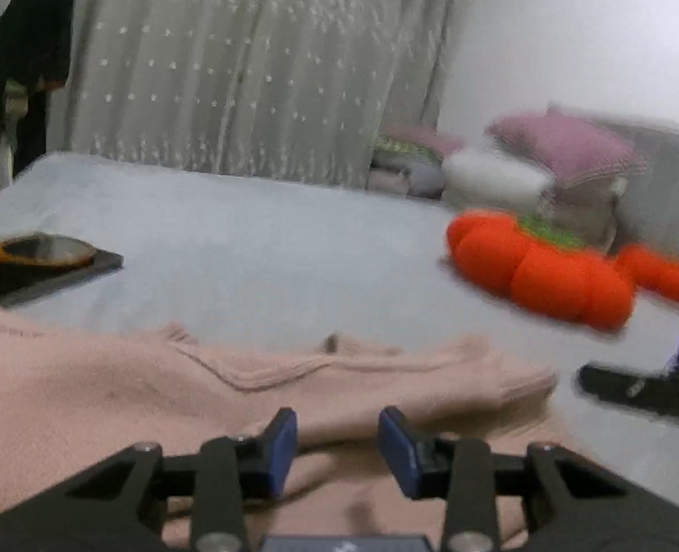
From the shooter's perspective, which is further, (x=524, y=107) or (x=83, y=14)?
(x=524, y=107)

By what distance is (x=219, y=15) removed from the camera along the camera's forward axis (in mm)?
1897

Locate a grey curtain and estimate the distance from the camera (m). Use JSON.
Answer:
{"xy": [249, 51], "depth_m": 2.023}

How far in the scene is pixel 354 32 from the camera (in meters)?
2.241

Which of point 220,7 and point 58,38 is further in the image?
point 220,7

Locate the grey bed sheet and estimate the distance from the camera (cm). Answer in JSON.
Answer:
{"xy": [249, 257], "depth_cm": 60.5}

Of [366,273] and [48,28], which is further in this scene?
[48,28]

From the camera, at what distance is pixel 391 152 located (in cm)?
238.2

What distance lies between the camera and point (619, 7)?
1478 mm

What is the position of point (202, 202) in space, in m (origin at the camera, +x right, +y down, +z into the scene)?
(-0.294, -0.162, 0.883)

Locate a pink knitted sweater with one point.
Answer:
(118, 399)

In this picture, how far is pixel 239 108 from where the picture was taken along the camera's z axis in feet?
6.938

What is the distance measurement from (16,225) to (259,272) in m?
0.419

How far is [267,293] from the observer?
489mm

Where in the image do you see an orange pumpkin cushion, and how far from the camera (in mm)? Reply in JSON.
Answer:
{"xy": [541, 268], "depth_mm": 597}

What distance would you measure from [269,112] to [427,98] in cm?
110.7

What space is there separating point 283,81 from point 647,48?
1905mm

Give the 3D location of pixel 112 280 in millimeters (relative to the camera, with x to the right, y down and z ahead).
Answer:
(-259, 0, 438)

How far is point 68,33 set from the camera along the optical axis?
4.701 ft

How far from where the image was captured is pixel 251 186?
1.182 meters

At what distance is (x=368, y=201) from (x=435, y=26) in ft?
6.112
